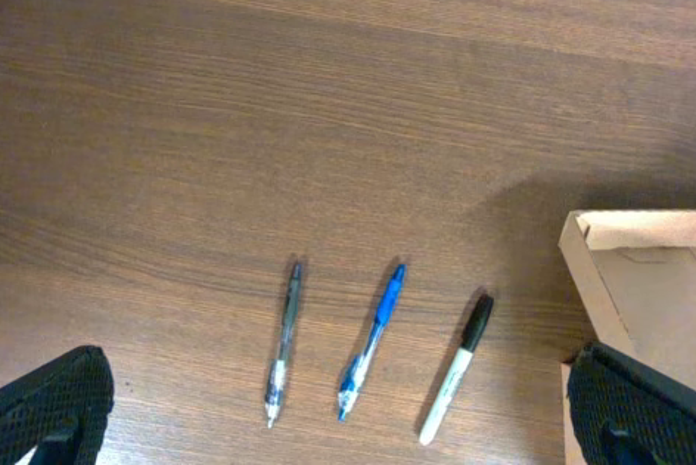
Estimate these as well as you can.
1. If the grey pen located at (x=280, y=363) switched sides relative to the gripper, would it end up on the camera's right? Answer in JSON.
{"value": "yes"}
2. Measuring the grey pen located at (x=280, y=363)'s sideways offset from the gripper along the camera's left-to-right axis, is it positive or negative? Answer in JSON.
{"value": "negative"}
